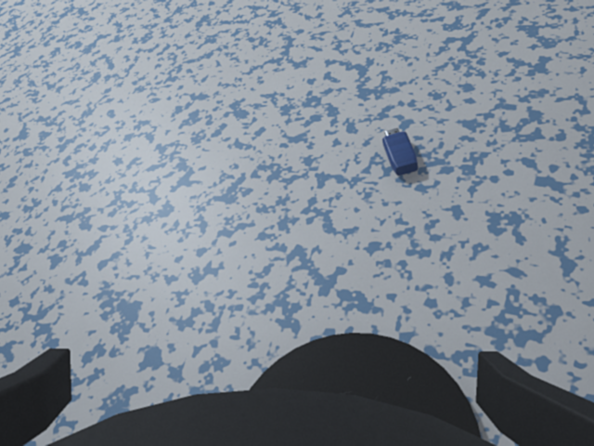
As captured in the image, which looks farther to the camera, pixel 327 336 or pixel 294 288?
pixel 294 288

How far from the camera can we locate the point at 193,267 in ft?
1.026

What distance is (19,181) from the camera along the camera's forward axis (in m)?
0.401

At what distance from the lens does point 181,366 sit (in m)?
0.274

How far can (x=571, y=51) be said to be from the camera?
35.3 centimetres

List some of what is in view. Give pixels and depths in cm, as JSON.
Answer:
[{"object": "plug", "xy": [400, 151], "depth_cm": 32.1}]

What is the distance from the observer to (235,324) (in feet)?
0.926

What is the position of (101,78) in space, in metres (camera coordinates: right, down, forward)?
(-0.155, -0.115, 0.466)

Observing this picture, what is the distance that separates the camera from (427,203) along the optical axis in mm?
303

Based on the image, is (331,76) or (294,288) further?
(331,76)

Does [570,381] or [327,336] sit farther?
[327,336]

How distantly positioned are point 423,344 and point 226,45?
0.296 m

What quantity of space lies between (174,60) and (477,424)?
1.149 feet

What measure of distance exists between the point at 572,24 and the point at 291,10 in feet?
0.671

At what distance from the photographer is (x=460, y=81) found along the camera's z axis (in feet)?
1.179

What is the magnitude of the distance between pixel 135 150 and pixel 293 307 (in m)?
0.177

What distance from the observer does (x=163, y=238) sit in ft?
1.090

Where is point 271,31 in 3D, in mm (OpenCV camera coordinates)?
(-20, -147, 451)
